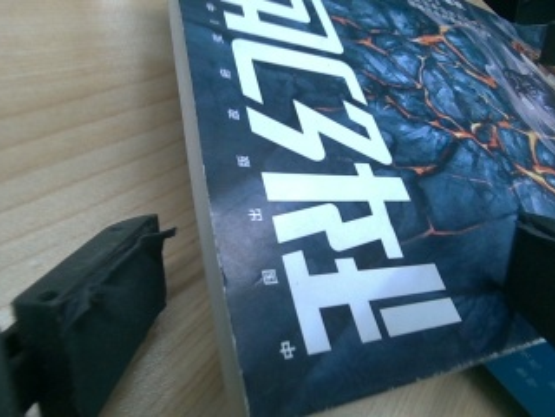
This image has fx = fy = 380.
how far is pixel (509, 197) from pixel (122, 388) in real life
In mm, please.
127 mm

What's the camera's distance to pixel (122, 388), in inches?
3.9 in

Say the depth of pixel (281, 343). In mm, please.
64 mm

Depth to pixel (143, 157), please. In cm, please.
13.6 cm

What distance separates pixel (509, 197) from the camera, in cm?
11.9 cm

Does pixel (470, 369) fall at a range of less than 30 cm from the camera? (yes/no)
yes

